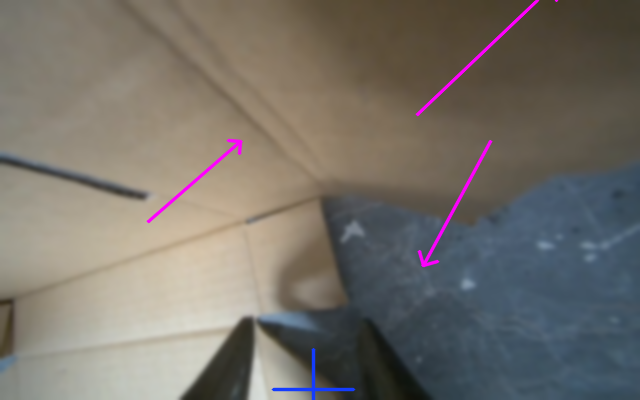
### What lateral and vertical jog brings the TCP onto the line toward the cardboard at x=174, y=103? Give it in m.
Needs 0.024 m to the left and 0.084 m up to point at the cardboard at x=174, y=103.

